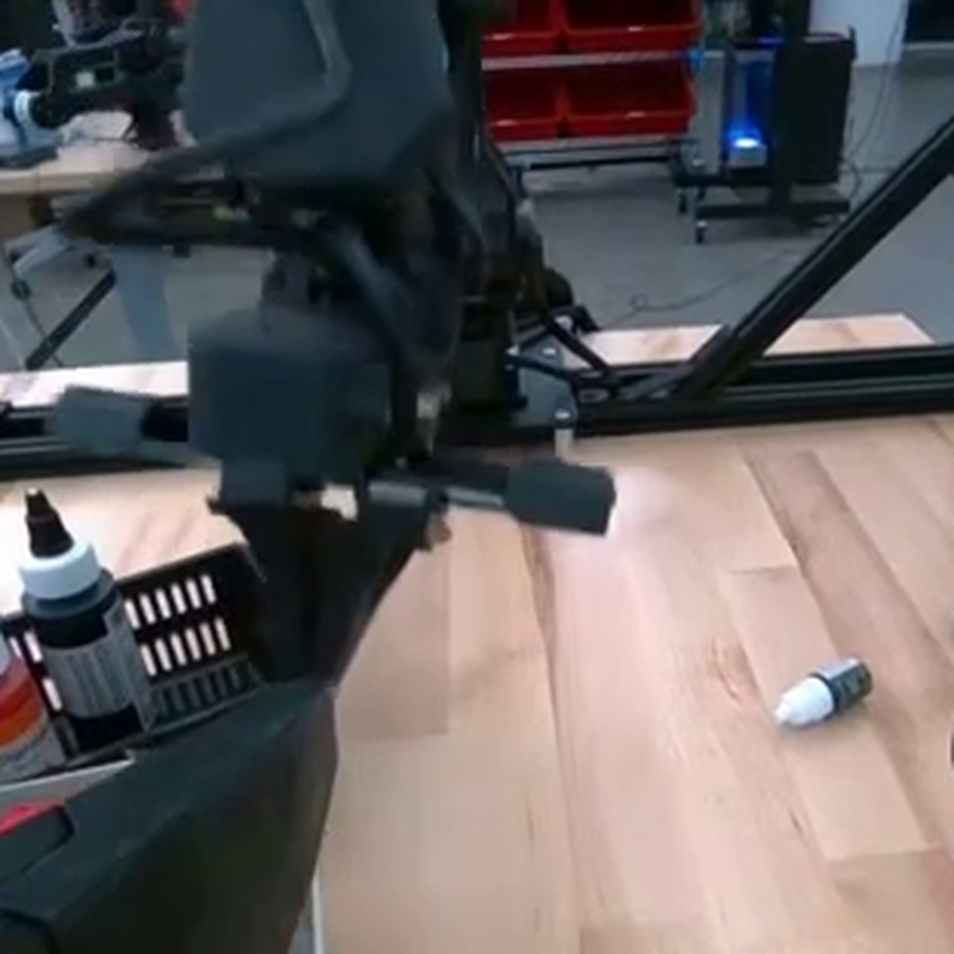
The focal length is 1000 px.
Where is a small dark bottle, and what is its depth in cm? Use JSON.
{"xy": [75, 608], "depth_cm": 36.6}
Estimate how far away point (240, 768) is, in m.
0.083
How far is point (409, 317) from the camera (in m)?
0.292
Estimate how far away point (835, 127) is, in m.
3.612
